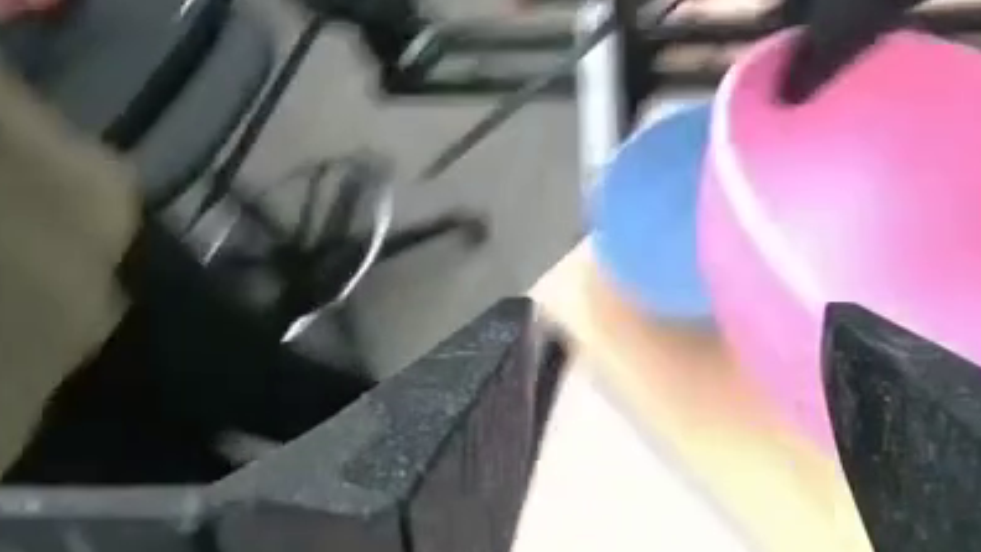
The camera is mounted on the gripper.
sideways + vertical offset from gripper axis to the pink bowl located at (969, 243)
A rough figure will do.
It's 11 centimetres to the right and 5 centimetres down.
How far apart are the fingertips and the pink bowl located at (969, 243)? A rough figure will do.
I'd put it at 18 centimetres.
